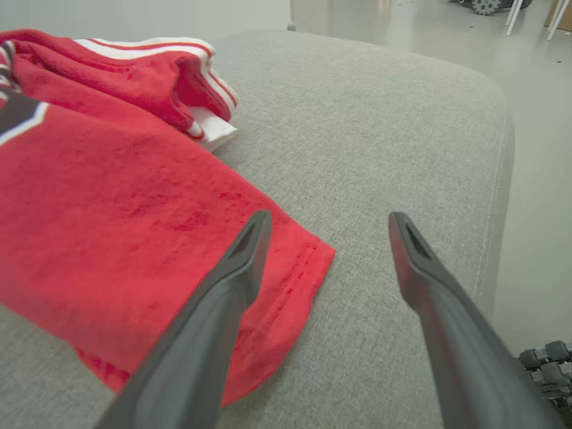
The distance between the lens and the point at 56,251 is 11.6 cm.
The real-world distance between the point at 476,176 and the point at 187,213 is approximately 24.1 cm.
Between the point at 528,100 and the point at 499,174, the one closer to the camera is the point at 499,174.
